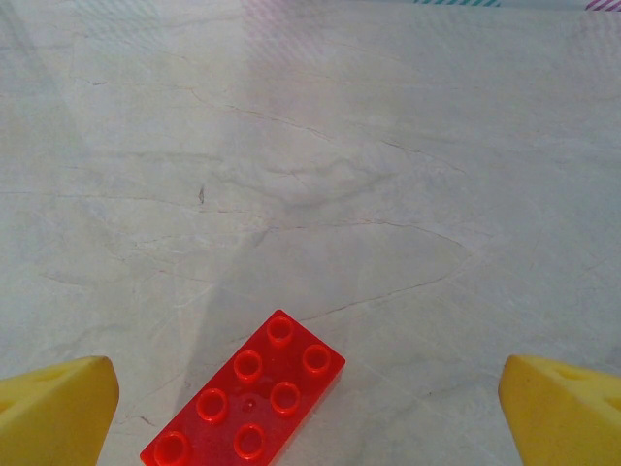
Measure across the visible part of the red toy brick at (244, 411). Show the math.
True size ≈ 3.1 cm
Edges: (211, 379), (283, 448)
Apparent size = √((283 - 211)² + (448 - 379)²) = 100 px
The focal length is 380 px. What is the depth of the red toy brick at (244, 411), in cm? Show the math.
Distance from the camera = focal length · true size / apparent size = 380 · 3.1 / 100 = 11.8 cm
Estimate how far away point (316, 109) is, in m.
0.253
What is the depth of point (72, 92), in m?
0.257
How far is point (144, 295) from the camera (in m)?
0.166
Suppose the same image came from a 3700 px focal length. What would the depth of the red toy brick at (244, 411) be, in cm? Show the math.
Distance from the camera = focal length · true size / apparent size = 3700 · 3.1 / 100 = 114.7 cm
